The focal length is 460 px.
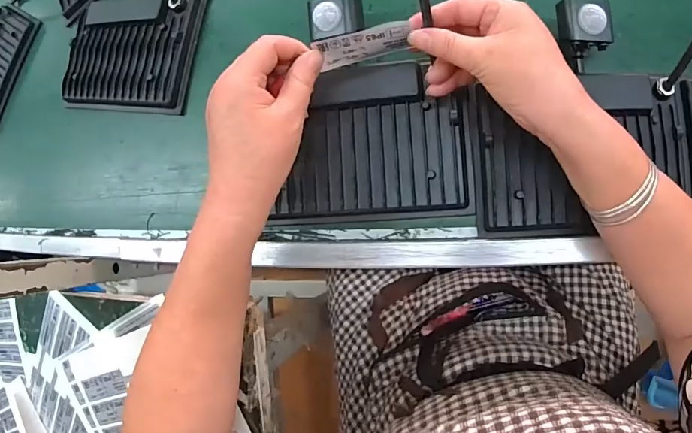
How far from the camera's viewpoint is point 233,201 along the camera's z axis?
281 mm

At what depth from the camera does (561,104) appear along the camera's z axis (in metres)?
0.242

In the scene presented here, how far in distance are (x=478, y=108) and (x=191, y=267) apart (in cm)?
24.3

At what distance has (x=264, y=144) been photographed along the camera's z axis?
0.904 ft

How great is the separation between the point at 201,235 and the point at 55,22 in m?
0.455

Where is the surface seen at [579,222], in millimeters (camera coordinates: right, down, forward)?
(181, 6, 325)

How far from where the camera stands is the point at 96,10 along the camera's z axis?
437 mm

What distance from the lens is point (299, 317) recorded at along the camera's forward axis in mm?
623

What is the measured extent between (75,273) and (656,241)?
1.682ft

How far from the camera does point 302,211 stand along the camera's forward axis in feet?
1.232

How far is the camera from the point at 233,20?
419 millimetres

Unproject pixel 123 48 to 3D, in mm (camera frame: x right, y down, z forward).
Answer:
(-237, -176, 426)

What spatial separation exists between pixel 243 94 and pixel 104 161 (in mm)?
266

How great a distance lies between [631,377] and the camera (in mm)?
418

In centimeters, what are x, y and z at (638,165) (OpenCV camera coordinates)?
(18.3, -3.0, 24.5)

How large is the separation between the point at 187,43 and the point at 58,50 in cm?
23.6

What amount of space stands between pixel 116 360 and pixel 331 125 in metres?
0.308

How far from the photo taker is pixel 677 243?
0.782 feet
